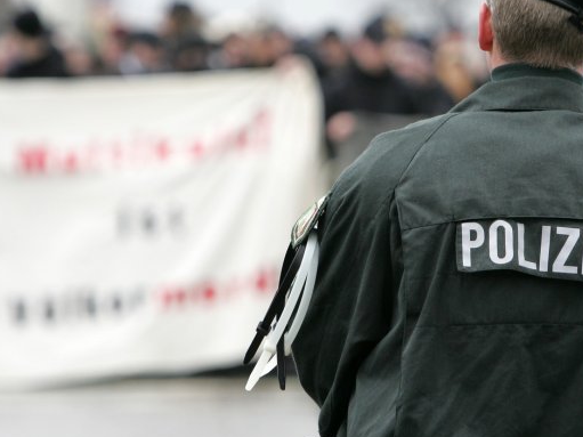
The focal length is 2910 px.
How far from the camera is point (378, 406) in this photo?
196 inches

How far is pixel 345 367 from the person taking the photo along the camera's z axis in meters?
5.13

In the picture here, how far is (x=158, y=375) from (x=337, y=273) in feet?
42.4

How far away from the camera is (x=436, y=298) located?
4.89m

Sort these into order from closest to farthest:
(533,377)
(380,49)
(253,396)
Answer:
(533,377), (253,396), (380,49)

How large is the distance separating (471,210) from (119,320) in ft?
41.5

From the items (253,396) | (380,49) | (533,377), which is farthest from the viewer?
(380,49)

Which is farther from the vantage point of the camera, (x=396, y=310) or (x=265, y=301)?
(x=265, y=301)

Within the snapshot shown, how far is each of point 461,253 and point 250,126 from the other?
13.0m

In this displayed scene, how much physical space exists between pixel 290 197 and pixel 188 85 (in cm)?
93

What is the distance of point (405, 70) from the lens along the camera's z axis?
820 inches

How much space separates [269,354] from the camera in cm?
538

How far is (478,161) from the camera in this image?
196 inches

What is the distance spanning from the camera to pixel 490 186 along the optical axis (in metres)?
4.94

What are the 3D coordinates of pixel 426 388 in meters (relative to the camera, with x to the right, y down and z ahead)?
(0.23, 0.29, 4.89)

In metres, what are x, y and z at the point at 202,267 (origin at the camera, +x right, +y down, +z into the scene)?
(-0.54, 0.30, 17.64)

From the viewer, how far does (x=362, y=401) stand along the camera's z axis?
5044 millimetres

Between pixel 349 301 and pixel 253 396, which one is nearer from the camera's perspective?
pixel 349 301

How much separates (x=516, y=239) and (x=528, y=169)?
0.13 metres

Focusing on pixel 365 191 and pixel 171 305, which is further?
pixel 171 305

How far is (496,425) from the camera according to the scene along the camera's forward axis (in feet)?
16.0

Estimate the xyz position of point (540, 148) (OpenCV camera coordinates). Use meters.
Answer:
(0.43, -0.12, 4.98)

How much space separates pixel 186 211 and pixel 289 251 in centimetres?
1240
